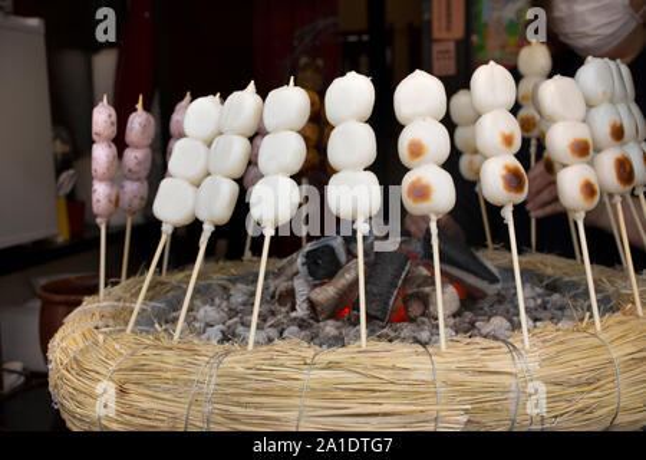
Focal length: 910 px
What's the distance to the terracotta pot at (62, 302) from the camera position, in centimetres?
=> ~107.1 centimetres
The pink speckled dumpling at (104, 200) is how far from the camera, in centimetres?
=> ~92.4 centimetres
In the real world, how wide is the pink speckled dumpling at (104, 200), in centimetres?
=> ~2.6 centimetres
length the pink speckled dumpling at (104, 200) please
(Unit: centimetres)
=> ~4.1 centimetres
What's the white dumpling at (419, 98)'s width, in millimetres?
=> ~42 millimetres
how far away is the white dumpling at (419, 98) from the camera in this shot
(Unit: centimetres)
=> ~73.9 centimetres
